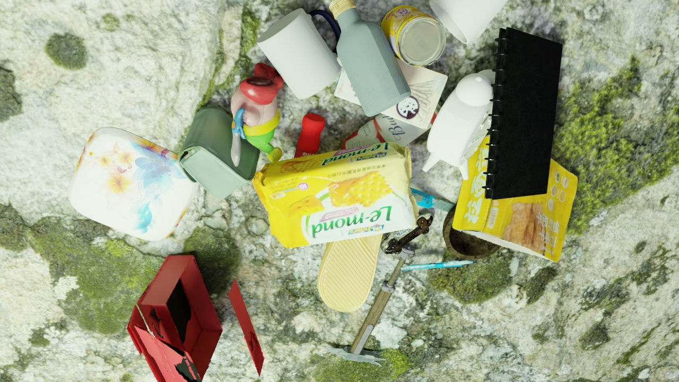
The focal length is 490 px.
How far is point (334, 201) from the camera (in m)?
0.72
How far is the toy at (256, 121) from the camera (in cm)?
71.1
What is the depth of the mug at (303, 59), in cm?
69.2
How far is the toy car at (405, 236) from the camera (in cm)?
88.8
